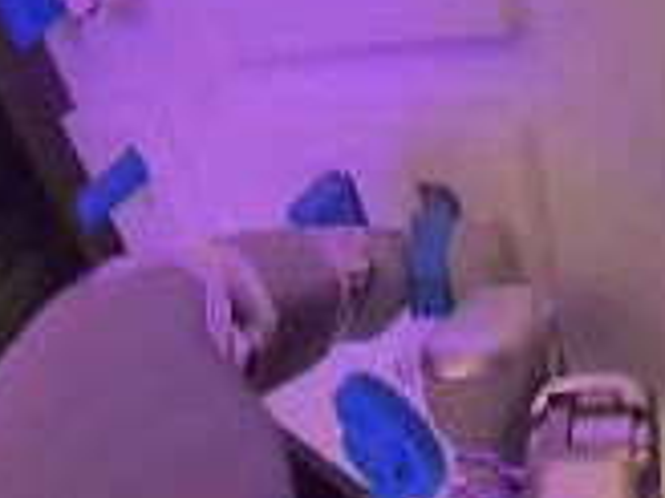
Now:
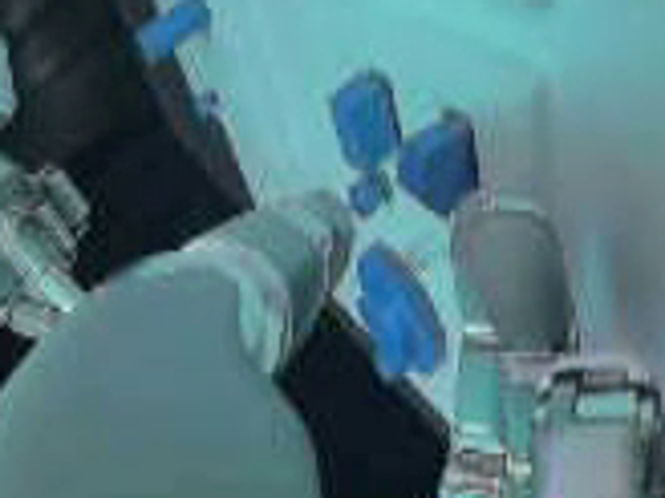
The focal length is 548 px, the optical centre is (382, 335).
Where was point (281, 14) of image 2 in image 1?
[223, 144]
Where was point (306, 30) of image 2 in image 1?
[251, 153]
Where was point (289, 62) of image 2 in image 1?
[237, 196]
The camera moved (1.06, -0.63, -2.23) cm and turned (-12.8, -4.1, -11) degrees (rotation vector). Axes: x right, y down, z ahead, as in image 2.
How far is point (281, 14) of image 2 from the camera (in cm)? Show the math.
Same point in image 1: (223, 144)
Lens distortion: too large to triangulate
Depth ≈ 21.1 cm
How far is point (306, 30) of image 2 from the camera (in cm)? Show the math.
Same point in image 1: (251, 153)
Lens distortion: too large to triangulate
Depth ≈ 20.3 cm
